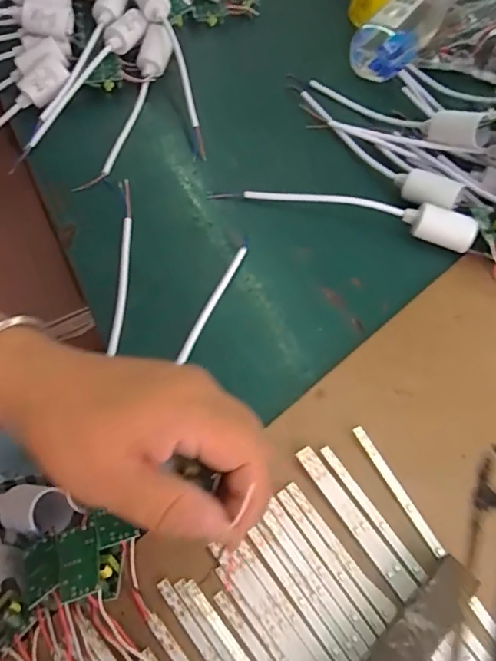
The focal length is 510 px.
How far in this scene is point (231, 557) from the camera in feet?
0.959

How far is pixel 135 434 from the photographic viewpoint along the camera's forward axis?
20.0 centimetres

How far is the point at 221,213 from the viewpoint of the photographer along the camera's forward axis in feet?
1.351

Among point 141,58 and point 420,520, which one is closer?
point 420,520

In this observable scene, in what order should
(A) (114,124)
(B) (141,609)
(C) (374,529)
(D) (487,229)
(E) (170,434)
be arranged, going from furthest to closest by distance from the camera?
(A) (114,124) → (D) (487,229) → (C) (374,529) → (B) (141,609) → (E) (170,434)

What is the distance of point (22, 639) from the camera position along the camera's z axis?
26.7 centimetres

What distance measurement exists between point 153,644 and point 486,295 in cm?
31.4

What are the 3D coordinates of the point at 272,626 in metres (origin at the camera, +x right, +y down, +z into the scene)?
(0.012, 0.149, 0.281)

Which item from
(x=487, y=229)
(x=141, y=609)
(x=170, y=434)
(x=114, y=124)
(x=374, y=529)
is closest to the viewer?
(x=170, y=434)

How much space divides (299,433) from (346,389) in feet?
0.152

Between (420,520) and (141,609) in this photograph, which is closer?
(141,609)

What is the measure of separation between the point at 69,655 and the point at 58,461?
0.127m

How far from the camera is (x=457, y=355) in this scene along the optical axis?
369 mm

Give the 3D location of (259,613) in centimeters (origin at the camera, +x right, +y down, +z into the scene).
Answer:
(0.5, 14.4, 28.3)

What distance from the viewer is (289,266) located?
39.5 centimetres

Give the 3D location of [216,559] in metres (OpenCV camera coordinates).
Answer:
(-0.018, 0.122, 0.292)

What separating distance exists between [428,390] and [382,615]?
13.6 cm

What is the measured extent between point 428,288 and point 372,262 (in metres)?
0.046

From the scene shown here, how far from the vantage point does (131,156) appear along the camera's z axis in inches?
16.90

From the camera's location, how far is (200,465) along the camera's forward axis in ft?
0.751

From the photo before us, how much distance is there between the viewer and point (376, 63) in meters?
0.499

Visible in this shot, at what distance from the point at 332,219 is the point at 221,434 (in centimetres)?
26.6
